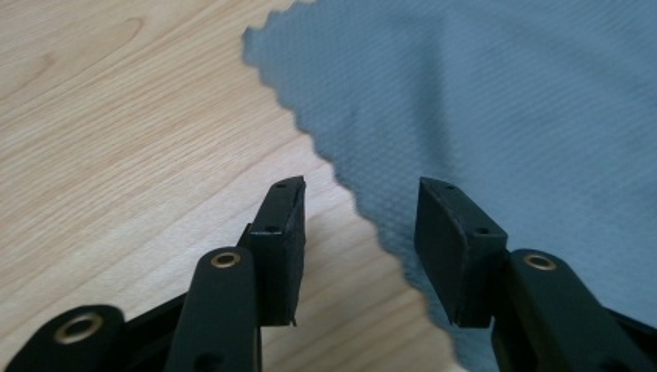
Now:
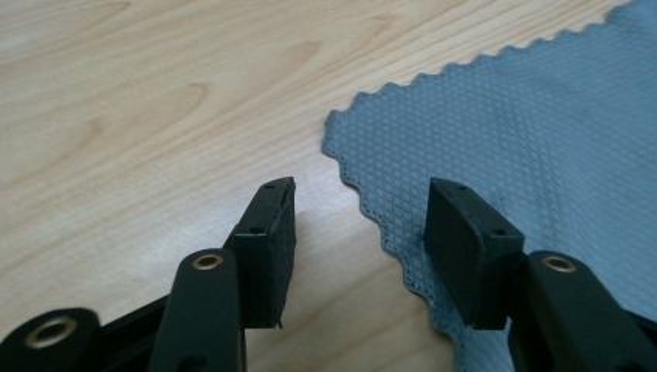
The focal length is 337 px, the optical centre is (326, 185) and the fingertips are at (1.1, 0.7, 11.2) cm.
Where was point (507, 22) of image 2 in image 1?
out of view
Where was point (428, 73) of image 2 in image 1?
out of view
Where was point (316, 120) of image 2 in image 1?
[236, 35]
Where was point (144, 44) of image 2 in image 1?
out of view
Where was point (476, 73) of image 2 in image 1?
out of view
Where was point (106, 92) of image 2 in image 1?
[55, 31]
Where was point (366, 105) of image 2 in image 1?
[278, 23]
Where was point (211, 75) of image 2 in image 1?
[147, 9]
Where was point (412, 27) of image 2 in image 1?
out of view
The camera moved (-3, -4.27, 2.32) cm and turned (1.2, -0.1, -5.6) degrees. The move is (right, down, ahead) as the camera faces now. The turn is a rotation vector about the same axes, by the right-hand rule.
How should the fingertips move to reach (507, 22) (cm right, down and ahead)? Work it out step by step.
Same point in image 1: out of view, so can't triangulate
Depth: about 14.8 cm
Right of the camera: about 8.0 cm
Down from the camera: about -7.3 cm
Offset = (right, down, depth) - fingertips = (8.0, -7.3, 14.8) - (1.1, 0.7, 11.2) = (6.9, -8.0, 3.6) cm
Between the fingers? no
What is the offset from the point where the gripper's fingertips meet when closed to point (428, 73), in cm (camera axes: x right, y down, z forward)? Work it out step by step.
Same point in image 1: out of view, so can't triangulate
Depth: about 13.7 cm
Right of the camera = (x - centre x) * depth / focal length = (428 - 326) * 13.7 / 337 = 4.1 cm
Down from the camera = (y - centre y) * depth / focal length = (73 - 185) * 13.7 / 337 = -4.6 cm
Offset = (right, down, depth) - fingertips = (4.1, -4.6, 13.7) - (1.1, 0.7, 11.2) = (3.0, -5.3, 2.5) cm
Between the fingers? no
